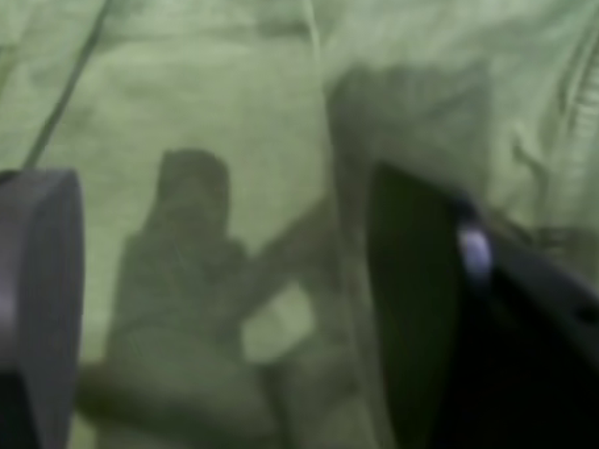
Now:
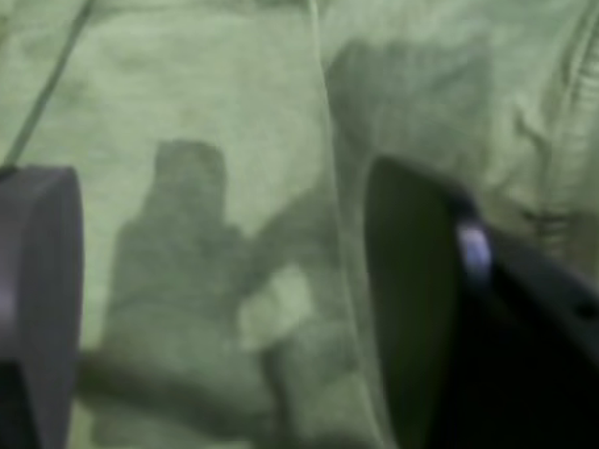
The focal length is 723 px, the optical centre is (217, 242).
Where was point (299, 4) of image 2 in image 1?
[301, 34]
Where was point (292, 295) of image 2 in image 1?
[295, 318]
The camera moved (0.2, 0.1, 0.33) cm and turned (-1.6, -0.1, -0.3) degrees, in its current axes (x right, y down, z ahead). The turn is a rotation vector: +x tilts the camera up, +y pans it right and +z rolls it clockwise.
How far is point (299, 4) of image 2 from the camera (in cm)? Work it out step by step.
Same point in image 1: (301, 34)
Lens distortion: small
Corrected for the turn = (301, 34) rotated by (1.6, 0.1, 0.3) degrees = (304, 12)
Parallax in y = 12 - 4 = 8 px, too small to triangulate
Depth ≈ 20.0 cm
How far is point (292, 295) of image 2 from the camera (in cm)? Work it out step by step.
Same point in image 1: (295, 318)
Lens distortion: small
Corrected for the turn = (295, 318) rotated by (1.6, 0.1, 0.3) degrees = (296, 298)
Parallax in x = 296 - 292 = 4 px, too small to triangulate
Depth ≈ 20.5 cm
